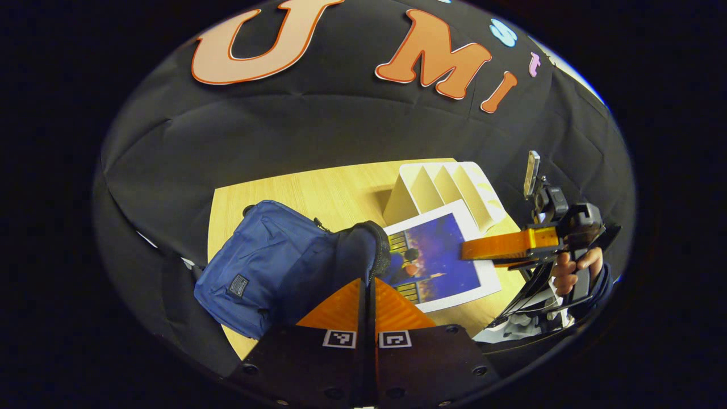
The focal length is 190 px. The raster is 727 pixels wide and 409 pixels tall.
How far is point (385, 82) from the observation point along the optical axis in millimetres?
357

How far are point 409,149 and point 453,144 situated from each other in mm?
265

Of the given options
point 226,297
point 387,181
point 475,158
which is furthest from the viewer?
point 475,158

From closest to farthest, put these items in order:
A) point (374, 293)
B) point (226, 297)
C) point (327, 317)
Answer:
point (327, 317), point (374, 293), point (226, 297)

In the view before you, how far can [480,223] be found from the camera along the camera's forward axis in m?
0.475

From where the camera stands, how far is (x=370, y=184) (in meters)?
0.630

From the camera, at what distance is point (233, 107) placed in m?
0.274

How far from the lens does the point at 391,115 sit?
0.485m

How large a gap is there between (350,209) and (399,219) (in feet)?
0.512

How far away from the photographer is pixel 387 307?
9.5 cm

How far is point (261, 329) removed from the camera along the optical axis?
22.1 centimetres

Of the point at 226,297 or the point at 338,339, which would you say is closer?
the point at 338,339

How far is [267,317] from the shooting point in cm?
24.4

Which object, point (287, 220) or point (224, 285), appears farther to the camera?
point (287, 220)

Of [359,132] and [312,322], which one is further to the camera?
[359,132]

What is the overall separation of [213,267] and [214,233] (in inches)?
8.24

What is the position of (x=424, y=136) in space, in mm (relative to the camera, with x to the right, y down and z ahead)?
(246, -317, 641)

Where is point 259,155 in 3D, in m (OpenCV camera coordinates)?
(-0.302, -0.168, 0.452)

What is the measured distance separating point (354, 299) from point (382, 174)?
24.10 inches

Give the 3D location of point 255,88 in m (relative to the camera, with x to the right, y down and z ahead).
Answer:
(-0.230, -0.290, 0.260)

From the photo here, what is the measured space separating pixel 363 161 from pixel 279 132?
1.140 ft

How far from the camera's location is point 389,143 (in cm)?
62.5
